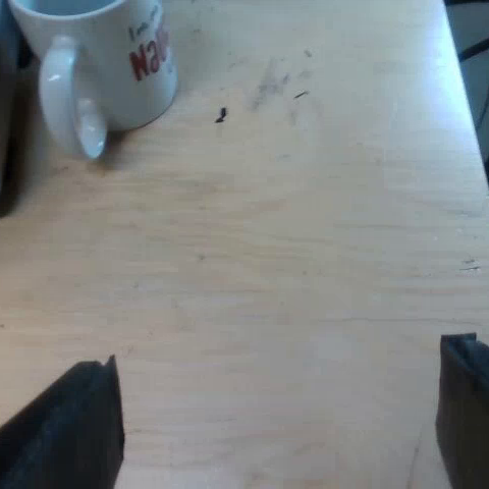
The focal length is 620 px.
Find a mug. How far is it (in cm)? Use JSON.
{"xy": [107, 76], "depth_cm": 36.2}
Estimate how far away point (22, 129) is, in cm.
41.1
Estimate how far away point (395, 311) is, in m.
0.349
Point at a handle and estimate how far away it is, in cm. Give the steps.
Position in the image: (75, 121)
Endpoints: (49, 48), (89, 158)
Size in the image = √((89 - 49)² + (158 - 48)²) = 117 px
True size ≈ 6.3 cm
Distance = focal length · true size / size in the image = 620 · 6.3 / 117 = 33.4 cm
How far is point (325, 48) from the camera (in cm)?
43.8
